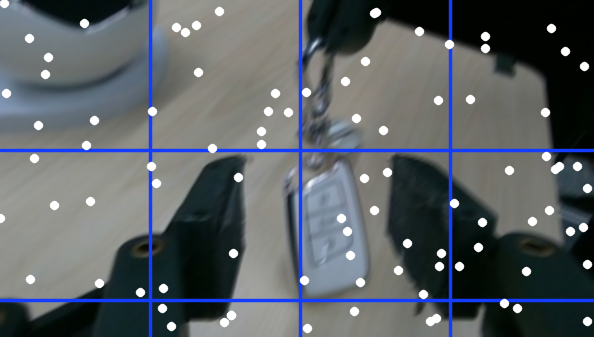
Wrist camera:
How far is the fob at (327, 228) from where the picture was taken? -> 18.5 cm
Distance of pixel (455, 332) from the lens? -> 19.1 cm
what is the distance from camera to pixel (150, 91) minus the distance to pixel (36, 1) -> 5.8 cm
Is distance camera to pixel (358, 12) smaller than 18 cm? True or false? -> True
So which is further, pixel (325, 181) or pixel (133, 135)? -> Pixel (133, 135)
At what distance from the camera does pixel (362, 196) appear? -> 24.3 cm
